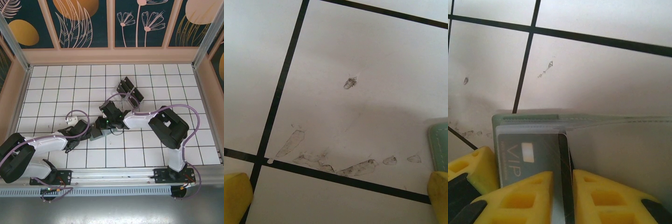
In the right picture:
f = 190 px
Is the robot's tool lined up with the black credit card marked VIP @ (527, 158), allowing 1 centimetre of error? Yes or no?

No

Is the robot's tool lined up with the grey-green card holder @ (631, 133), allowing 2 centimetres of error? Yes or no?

No

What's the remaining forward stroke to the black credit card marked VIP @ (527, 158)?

2.3 centimetres

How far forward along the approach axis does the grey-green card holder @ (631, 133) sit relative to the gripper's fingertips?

0.7 centimetres

